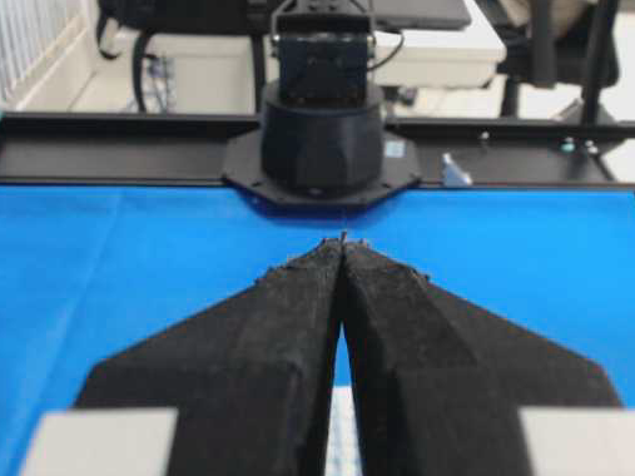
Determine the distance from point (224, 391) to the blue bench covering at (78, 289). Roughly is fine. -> Approx. 25 inches
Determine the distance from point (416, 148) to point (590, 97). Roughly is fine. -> Approx. 9 inches
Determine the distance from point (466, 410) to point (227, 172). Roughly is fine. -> Approx. 30 inches
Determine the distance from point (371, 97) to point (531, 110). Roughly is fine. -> Approx. 67 inches
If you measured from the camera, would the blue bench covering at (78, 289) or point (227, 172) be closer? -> The blue bench covering at (78, 289)
